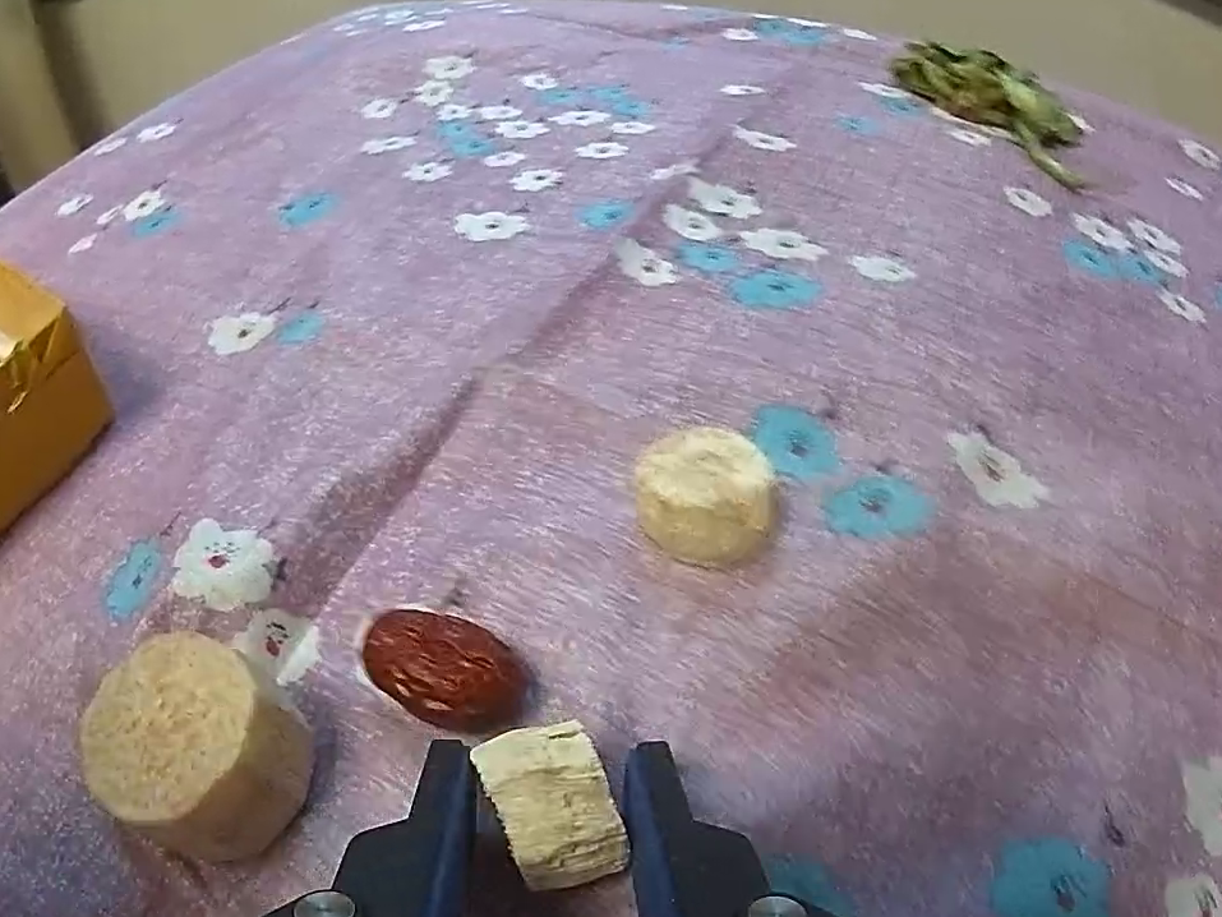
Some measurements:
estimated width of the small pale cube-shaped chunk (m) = 0.017
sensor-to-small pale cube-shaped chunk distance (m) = 0.109
